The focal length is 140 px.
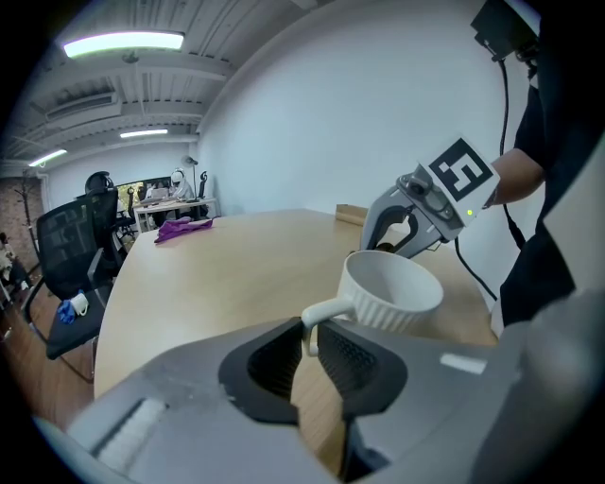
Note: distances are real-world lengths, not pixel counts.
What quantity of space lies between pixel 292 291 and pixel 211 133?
3.522 metres

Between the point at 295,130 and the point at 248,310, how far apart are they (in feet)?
4.104

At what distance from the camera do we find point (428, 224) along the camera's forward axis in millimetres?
142

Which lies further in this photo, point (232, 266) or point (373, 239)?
point (232, 266)

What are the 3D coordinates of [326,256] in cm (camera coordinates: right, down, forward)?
(5.6, 3.3, 35.8)

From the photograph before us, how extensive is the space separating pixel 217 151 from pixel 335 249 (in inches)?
111.18

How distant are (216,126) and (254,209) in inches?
82.67

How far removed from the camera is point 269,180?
1.294 m

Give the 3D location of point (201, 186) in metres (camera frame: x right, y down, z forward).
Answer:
(-2.103, -1.167, 2.430)

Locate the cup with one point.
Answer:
(391,290)

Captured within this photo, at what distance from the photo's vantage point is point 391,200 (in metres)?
0.168

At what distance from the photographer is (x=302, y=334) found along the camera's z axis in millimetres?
97

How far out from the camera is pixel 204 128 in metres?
2.408

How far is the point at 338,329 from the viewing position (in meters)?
0.084

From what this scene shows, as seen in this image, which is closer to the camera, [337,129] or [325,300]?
[325,300]

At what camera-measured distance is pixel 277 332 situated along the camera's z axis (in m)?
0.078

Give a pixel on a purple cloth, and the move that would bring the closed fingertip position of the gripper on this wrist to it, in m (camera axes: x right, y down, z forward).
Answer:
[181,229], offset (-0.452, -0.105, 0.306)

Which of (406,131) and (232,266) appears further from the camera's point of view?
(406,131)

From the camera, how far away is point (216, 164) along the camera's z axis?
214.0 centimetres
